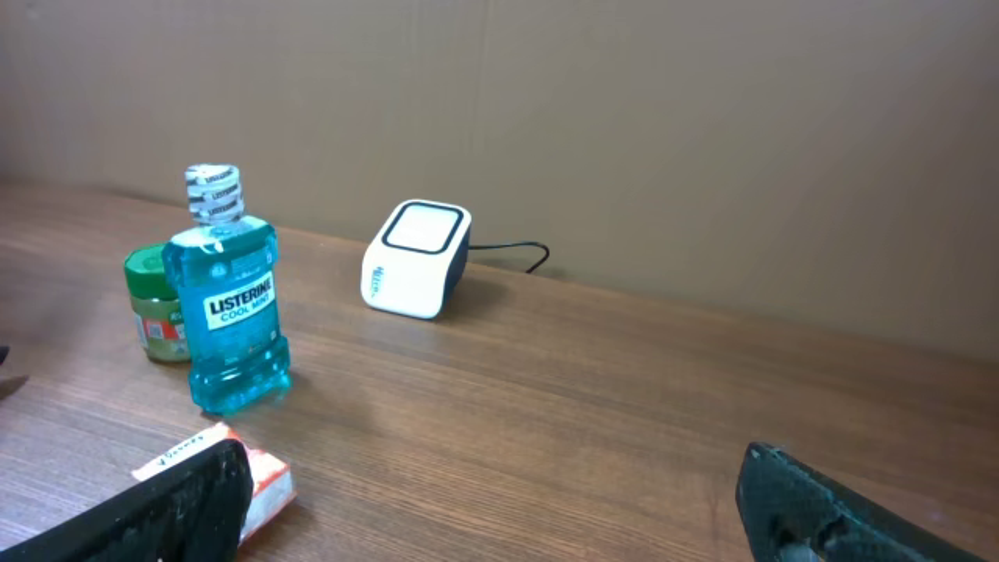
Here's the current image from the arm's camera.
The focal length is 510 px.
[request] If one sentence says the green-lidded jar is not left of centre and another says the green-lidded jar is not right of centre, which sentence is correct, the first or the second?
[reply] The second.
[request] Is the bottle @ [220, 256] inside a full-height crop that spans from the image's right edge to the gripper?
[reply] No.
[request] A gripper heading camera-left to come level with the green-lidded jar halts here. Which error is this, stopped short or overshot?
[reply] Stopped short.
